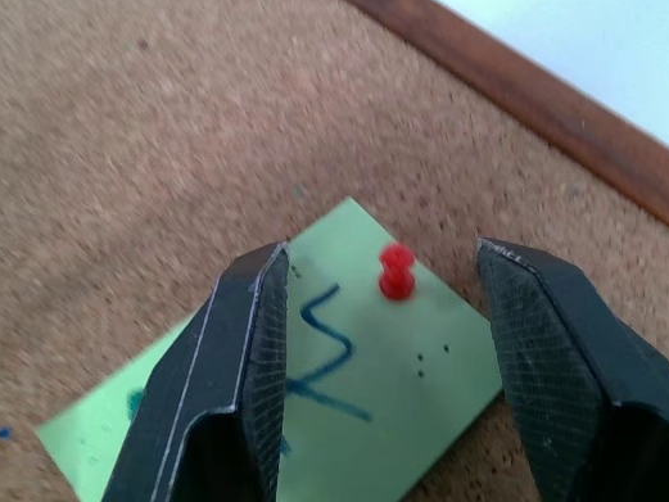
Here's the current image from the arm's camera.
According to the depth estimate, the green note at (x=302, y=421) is 3.6 inches from the camera.
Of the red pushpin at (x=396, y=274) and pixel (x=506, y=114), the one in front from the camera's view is the red pushpin at (x=396, y=274).
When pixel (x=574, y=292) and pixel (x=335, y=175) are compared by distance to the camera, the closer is pixel (x=574, y=292).
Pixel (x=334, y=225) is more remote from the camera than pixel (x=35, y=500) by 1.0 inches.
